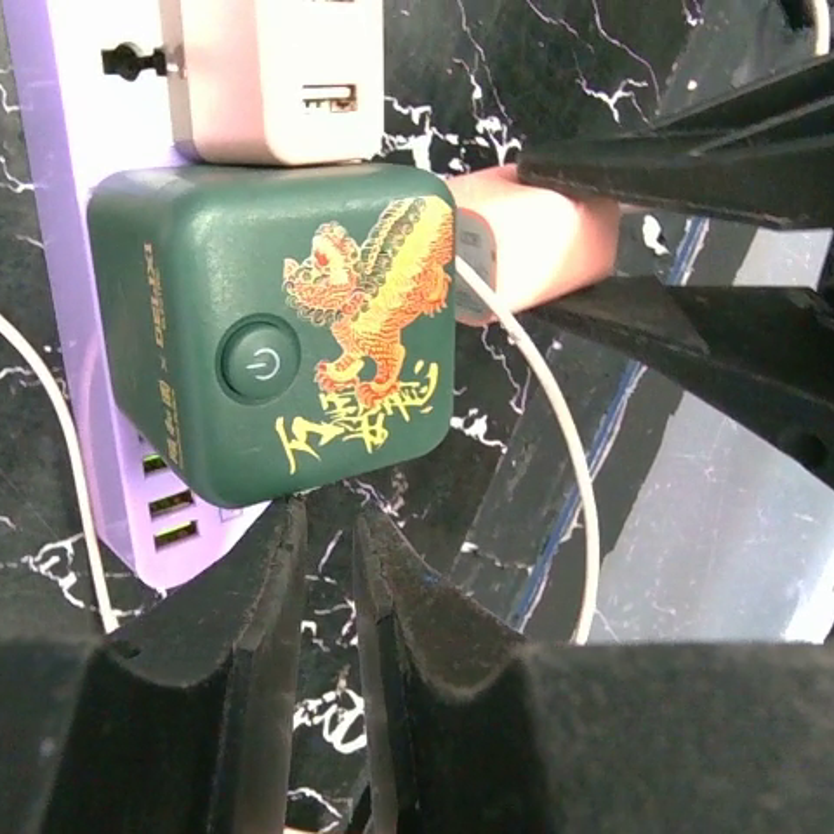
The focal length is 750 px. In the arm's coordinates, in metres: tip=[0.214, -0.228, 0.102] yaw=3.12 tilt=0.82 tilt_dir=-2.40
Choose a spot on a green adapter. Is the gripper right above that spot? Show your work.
Green adapter: at (271, 268)
Where the gripper would land: (143, 403)
Offset right in the image ≈ -0.014 m, after correcting for the viewing angle (in raw pixels, the point is right of the landing spot)
Offset up in the image ≈ 0.050 m
Image right, in the arm's axes = (cos(yaw), sin(yaw)) = (cos(3.12), sin(3.12)) = (-1.000, 0.022)
Image up, in the arm's axes = (-sin(yaw), cos(yaw)) = (-0.022, -1.000)
Move = offset right × image right + offset up × image up = -0.014 × (-1.000, 0.022) + 0.050 × (-0.022, -1.000) = (0.013, -0.050) m
Target = tip + move = (0.214, -0.228) + (0.013, -0.050) = (0.227, -0.278) m
Length of the move = √(0.013² + (-0.050)²) = 0.052 m
Lined up (within 0.02 m)? 0.052 ≥ 0.02, so no
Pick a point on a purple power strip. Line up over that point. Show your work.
Purple power strip: at (98, 129)
Where the gripper would land: (143, 403)
Offset right in the image ≈ -0.021 m
Offset up in the image ≈ 0.072 m
Image right, in the arm's axes = (cos(yaw), sin(yaw)) = (cos(3.12), sin(3.12)) = (-1.000, 0.022)
Image up, in the arm's axes = (-sin(yaw), cos(yaw)) = (-0.022, -1.000)
Move = offset right × image right + offset up × image up = -0.021 × (-1.000, 0.022) + 0.072 × (-0.022, -1.000) = (0.019, -0.072) m
Target = tip + move = (0.214, -0.228) + (0.019, -0.072) = (0.233, -0.300) m
Length of the move = √(0.019² + (-0.072)²) = 0.074 m
Lined up before the move (within 0.02 m)? 0.074 ≥ 0.02, so no
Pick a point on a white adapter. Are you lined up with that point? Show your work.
White adapter: at (277, 82)
Where the gripper would land: (143, 403)
Offset right in the image ≈ -0.003 m
Offset up in the image ≈ 0.079 m
Image right, in the arm's axes = (cos(yaw), sin(yaw)) = (cos(3.12), sin(3.12)) = (-1.000, 0.022)
Image up, in the arm's axes = (-sin(yaw), cos(yaw)) = (-0.022, -1.000)
Move = offset right × image right + offset up × image up = -0.003 × (-1.000, 0.022) + 0.079 × (-0.022, -1.000) = (0.001, -0.079) m
Target = tip + move = (0.214, -0.228) + (0.001, -0.079) = (0.215, -0.307) m
Length of the move = √(0.001² + (-0.079)²) = 0.079 m
Lined up (within 0.02 m)? 0.079 ≥ 0.02, so no
